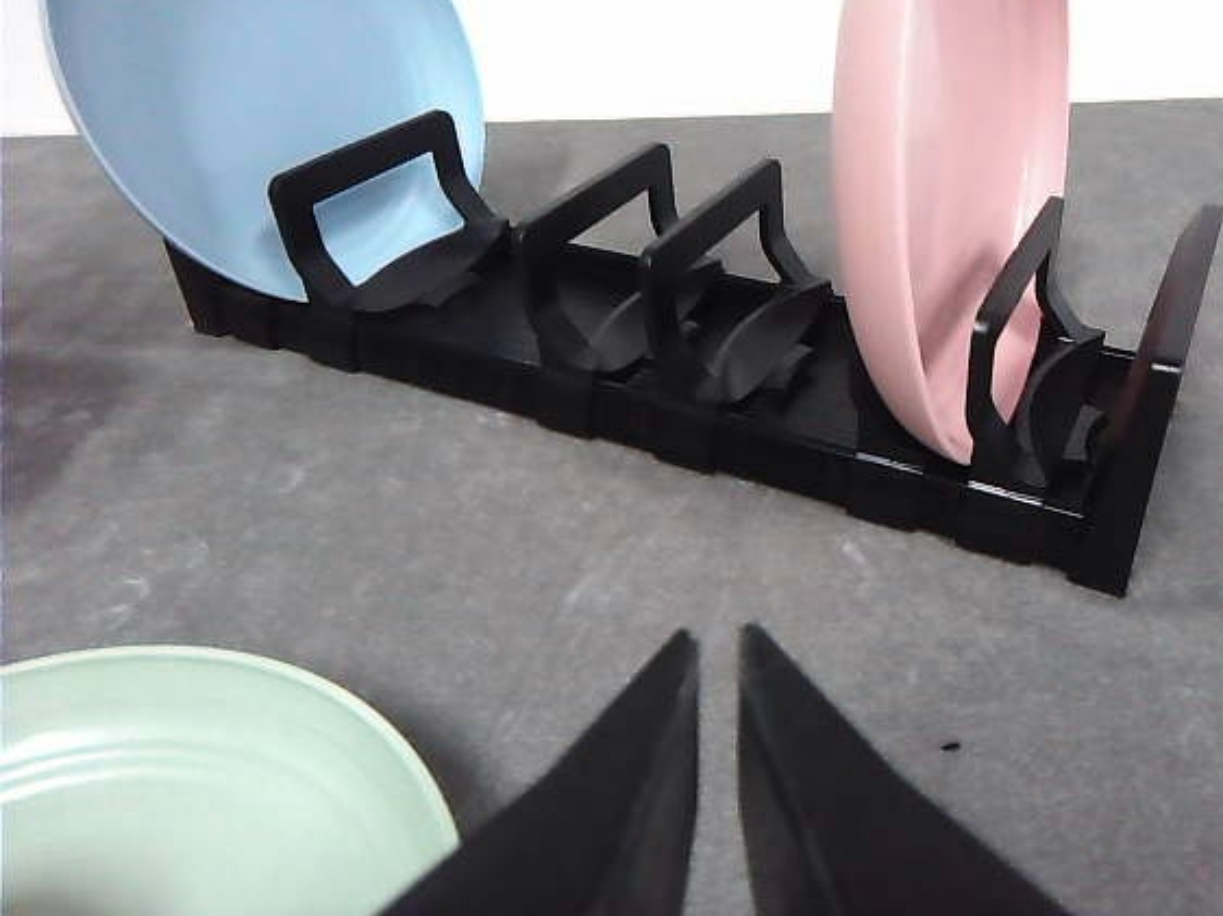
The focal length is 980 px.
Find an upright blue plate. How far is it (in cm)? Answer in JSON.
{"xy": [242, 90], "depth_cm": 41.9}
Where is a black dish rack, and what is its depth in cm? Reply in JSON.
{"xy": [719, 366], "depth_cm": 35.4}
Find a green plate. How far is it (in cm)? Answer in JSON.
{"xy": [196, 788], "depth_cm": 23.7}
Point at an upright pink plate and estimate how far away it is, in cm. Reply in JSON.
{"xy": [945, 149], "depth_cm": 34.1}
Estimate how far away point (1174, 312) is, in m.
0.283
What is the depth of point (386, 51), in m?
0.472
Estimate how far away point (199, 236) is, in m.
0.389
